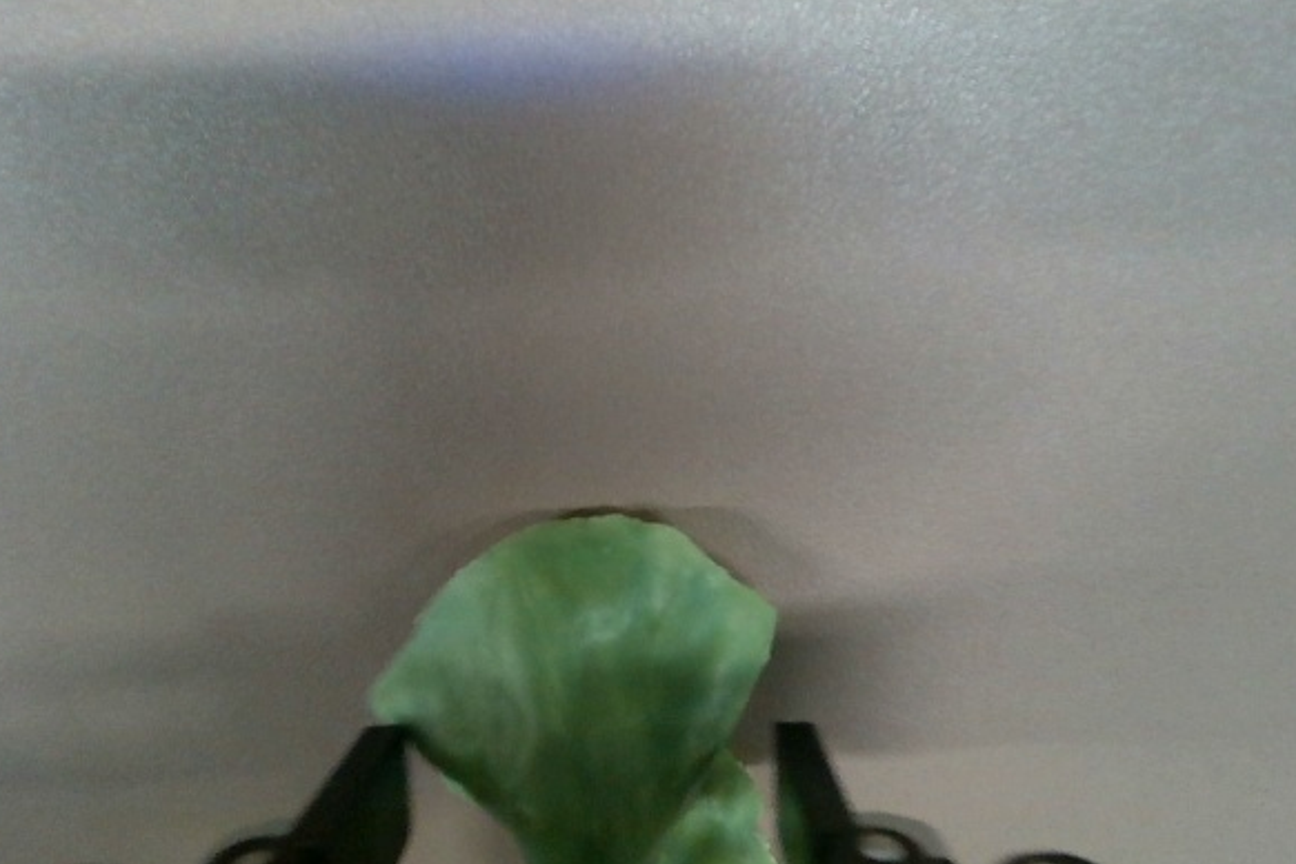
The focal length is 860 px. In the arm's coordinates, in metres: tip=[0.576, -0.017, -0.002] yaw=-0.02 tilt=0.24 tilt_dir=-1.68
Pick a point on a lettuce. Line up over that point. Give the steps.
Lettuce: pixel (587, 716)
Going straight down, the gripper lands at: (591, 753)
Error right in the image ≈ 0.002 m
Error up in the image ≈ 0.029 m
Image right, in the arm's axes = (cos(yaw), sin(yaw)) = (cos(-0.02), sin(-0.02)) = (1.000, -0.020)
Image up, in the arm's axes = (-sin(yaw), cos(yaw)) = (0.020, 1.000)
Move = error right × image right + error up × image up = 0.002 × (1.000, -0.020) + 0.029 × (0.020, 1.000) = (0.003, 0.029) m
Target = tip + move = (0.576, -0.017) + (0.003, 0.029) = (0.579, 0.012) m
Length of the move = √(0.003² + 0.029²) = 0.029 m
Lined up before the move (within 0.02 m)? 0.029 ≥ 0.02, so no
